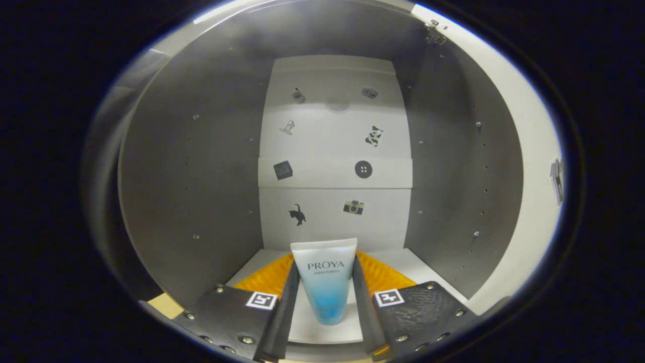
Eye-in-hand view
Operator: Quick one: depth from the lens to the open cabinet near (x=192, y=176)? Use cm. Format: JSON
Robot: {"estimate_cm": 14.6}
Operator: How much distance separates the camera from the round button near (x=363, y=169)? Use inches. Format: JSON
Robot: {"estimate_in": 13.5}
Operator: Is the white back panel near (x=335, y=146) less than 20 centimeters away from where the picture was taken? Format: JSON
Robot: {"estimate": false}
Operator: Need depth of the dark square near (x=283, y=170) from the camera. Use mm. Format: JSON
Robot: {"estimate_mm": 343}
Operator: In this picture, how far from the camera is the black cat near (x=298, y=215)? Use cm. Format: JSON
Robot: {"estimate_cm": 34.6}
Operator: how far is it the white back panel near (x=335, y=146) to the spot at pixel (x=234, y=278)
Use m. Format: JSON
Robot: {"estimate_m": 0.350}
